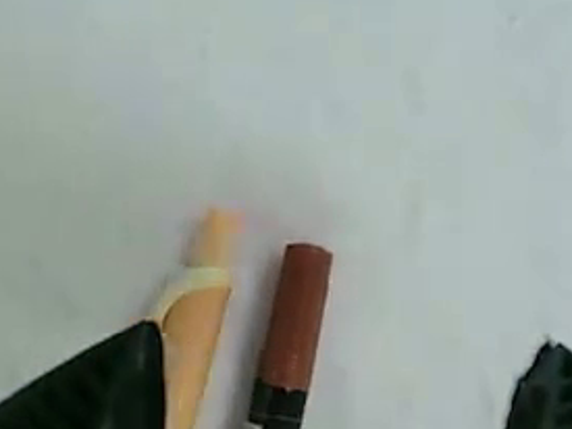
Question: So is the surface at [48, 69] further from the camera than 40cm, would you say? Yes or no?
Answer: No

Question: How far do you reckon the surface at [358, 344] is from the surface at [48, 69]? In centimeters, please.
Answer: About 8.7cm

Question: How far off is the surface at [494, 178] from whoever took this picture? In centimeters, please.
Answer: About 19.3cm

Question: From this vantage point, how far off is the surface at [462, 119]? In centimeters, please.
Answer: About 19.3cm

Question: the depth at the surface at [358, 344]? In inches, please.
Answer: About 7.5in

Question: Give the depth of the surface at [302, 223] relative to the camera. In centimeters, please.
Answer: About 19.2cm

